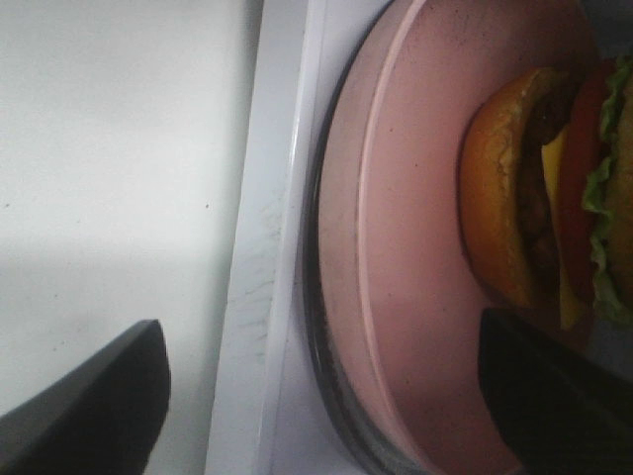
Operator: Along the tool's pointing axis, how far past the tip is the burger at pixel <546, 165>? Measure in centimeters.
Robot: 7.1 centimeters.
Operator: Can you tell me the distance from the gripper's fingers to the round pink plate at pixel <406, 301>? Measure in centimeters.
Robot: 8.3 centimeters.
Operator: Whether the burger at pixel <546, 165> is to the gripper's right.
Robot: Yep.
